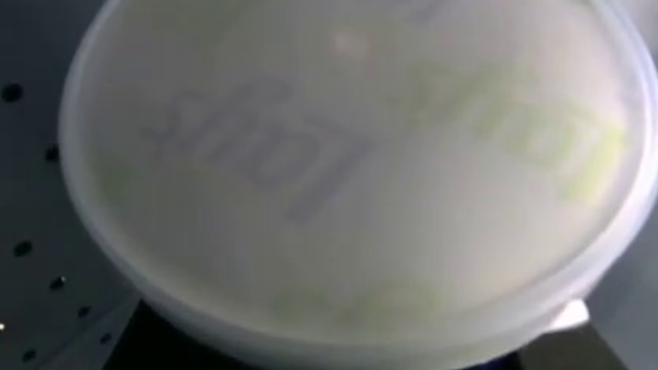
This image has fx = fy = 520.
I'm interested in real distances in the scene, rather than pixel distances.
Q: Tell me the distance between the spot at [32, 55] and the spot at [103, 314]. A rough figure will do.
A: 5 inches
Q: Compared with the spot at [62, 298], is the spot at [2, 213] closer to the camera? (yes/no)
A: yes
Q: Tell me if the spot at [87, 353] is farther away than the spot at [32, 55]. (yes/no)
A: yes
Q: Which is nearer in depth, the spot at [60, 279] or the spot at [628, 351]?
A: the spot at [60, 279]
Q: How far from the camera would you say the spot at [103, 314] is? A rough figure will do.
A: 9 inches
